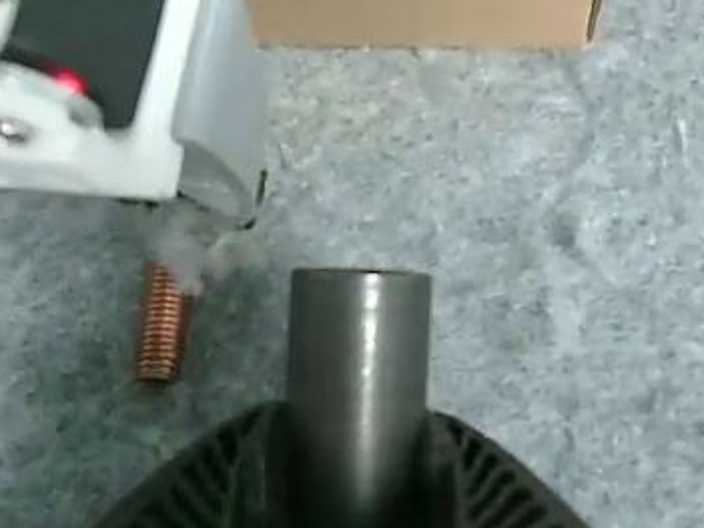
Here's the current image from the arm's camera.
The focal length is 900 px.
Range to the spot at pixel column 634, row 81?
The camera is 0.211 m from the spot at pixel column 634, row 81.
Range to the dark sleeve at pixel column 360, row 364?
The camera is 0.107 m from the dark sleeve at pixel column 360, row 364.
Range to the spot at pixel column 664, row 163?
The camera is 0.201 m from the spot at pixel column 664, row 163.
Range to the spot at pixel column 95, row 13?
The camera is 0.113 m from the spot at pixel column 95, row 13.
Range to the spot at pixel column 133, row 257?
The camera is 0.206 m from the spot at pixel column 133, row 257.
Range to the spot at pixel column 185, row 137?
The camera is 0.130 m from the spot at pixel column 185, row 137.
